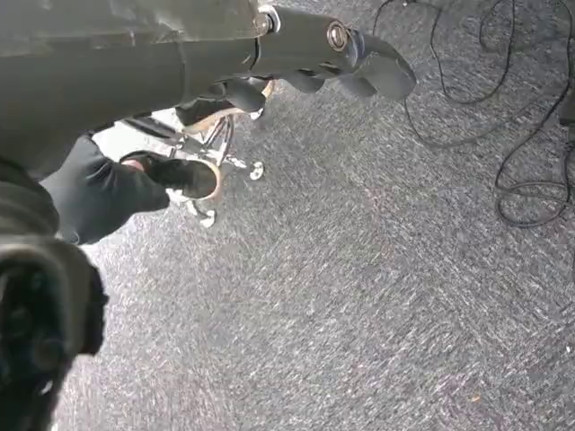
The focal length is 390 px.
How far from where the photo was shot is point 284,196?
957 millimetres

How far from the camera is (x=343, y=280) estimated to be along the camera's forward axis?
760mm

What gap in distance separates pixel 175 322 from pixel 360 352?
0.62 meters

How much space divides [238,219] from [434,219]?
21.76 inches

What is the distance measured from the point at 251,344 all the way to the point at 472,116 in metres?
0.67

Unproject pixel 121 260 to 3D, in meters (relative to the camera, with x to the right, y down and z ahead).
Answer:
(-0.595, 0.164, 1.443)

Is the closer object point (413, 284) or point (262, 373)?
point (413, 284)

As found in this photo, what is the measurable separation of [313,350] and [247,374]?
19.6cm

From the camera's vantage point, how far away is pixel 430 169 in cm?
69.9

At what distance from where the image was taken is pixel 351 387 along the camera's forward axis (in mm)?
678

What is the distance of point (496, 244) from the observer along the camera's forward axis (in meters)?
0.58

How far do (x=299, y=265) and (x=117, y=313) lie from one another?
32.05 inches

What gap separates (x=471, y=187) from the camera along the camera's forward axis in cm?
63.5

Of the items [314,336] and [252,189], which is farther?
[252,189]

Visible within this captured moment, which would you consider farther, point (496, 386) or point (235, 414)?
point (235, 414)

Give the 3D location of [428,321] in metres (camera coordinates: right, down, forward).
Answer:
(0.232, 0.176, 0.616)

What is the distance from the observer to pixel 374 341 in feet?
2.21

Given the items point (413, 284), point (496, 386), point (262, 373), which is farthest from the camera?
point (262, 373)

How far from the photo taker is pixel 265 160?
1058 millimetres

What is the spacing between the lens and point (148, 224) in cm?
139.3

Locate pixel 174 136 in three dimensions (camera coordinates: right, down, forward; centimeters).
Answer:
(-30.3, -21.3, 107.3)

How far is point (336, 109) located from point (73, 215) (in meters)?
0.60

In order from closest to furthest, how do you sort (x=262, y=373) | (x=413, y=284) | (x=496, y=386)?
(x=496, y=386) < (x=413, y=284) < (x=262, y=373)
